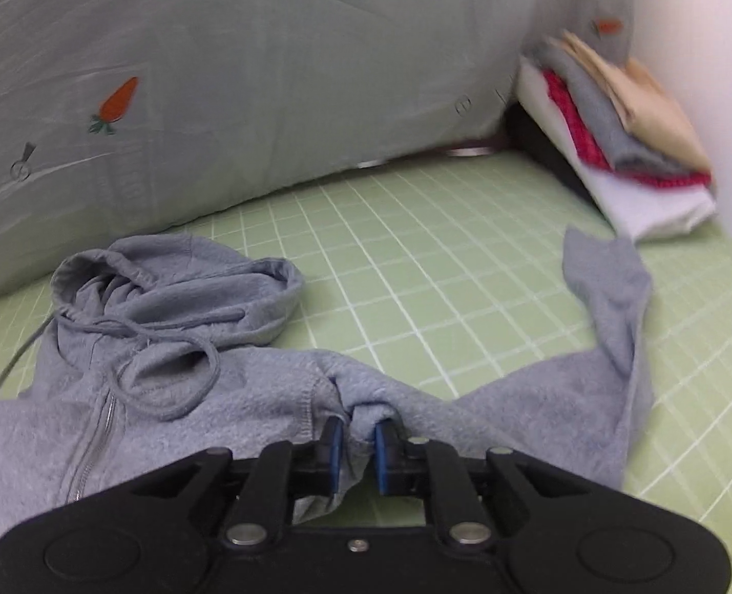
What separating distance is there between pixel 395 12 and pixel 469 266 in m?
0.340

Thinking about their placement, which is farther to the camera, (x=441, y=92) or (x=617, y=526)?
(x=441, y=92)

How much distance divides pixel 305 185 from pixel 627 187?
0.433 meters

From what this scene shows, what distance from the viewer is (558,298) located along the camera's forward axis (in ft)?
0.998

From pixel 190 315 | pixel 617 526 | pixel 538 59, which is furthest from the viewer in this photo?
pixel 538 59

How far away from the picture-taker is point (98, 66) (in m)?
0.273

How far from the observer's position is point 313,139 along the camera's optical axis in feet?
1.589

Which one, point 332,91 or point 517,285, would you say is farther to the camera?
point 332,91

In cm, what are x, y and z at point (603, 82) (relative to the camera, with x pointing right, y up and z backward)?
(31.5, 29.7, -38.2)

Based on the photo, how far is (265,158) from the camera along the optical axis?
0.475m

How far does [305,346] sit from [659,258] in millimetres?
396

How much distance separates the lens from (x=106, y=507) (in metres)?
0.051

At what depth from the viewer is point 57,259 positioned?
0.425 meters

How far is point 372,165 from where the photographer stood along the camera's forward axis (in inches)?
21.24

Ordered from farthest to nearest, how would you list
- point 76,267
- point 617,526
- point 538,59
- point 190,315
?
point 538,59
point 76,267
point 190,315
point 617,526

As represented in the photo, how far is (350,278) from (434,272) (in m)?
0.075

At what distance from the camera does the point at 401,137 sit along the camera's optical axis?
0.535m

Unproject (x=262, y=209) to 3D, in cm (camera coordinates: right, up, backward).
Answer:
(-12.9, 11.1, -46.1)

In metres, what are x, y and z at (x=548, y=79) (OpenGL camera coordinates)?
(0.271, 0.334, -0.464)

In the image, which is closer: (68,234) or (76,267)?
(76,267)

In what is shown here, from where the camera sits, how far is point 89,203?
0.391 meters

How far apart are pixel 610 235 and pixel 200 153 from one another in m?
0.501

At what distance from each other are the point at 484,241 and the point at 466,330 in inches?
5.02
